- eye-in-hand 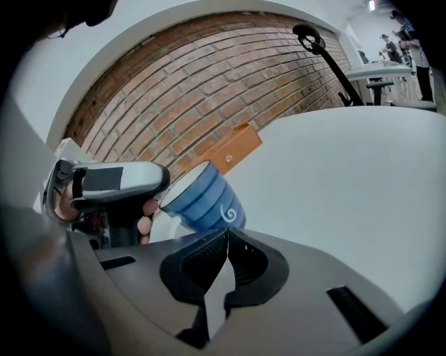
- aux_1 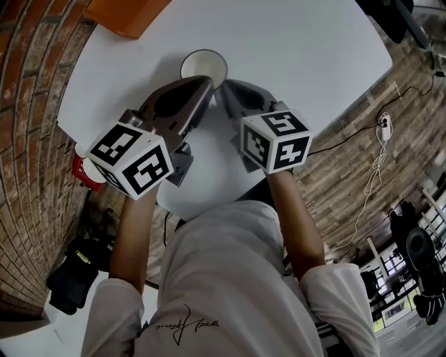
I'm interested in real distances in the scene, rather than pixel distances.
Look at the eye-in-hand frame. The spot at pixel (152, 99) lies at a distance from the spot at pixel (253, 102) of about 0.422m.
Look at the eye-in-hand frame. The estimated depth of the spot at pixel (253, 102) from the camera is 0.404m.
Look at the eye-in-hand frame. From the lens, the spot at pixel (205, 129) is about 0.389m away.
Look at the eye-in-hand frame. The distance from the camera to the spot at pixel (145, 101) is 0.292m.
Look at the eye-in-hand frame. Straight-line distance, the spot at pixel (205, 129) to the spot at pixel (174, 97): 0.178m.
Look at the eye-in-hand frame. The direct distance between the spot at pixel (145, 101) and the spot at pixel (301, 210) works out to 0.552m.
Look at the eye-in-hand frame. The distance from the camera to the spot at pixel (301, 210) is 0.101m.
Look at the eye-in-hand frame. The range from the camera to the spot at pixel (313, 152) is 0.149m.
